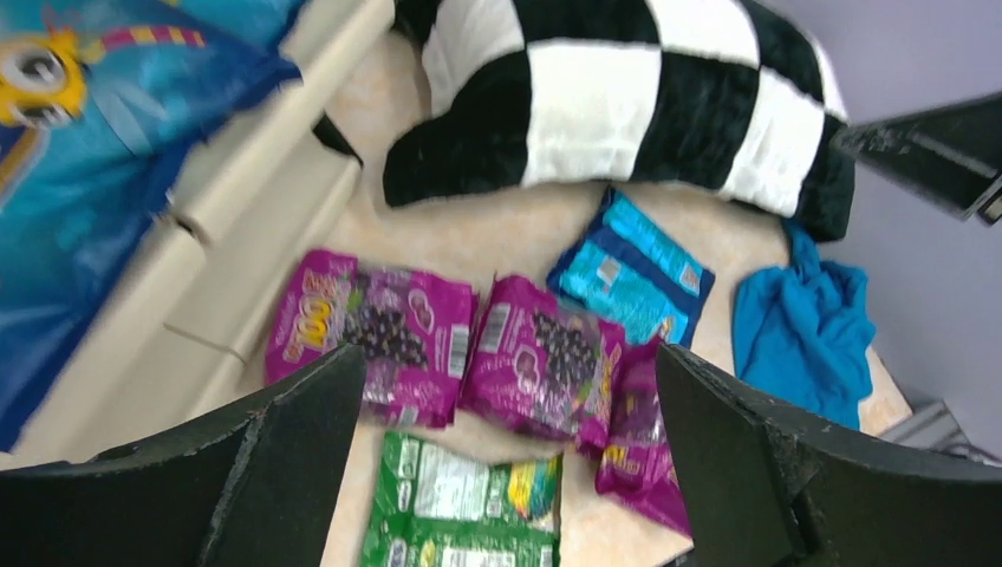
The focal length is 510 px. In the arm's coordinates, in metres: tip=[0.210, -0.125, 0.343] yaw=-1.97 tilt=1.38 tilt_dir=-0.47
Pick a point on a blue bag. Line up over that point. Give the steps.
Blue bag: at (83, 155)
Going straight down, the gripper lands at: (370, 484)
Offset right in the image ≈ -0.154 m
Offset up in the image ≈ 0.085 m
Image right, in the arm's axes = (cos(yaw), sin(yaw)) = (cos(-1.97), sin(-1.97)) = (-0.389, -0.921)
Image up, in the arm's axes = (-sin(yaw), cos(yaw)) = (0.921, -0.389)
Move = offset right * image right + offset up * image up = -0.154 * (-0.389, -0.921) + 0.085 * (0.921, -0.389) = (0.138, 0.109) m
Target = tip + move = (0.210, -0.125) + (0.138, 0.109) = (0.348, -0.016) m
Distance to move = sqrt(0.138^2 + 0.109^2) = 0.176 m
Lined up already (within 0.02 m)? 0.176 >= 0.02, so no
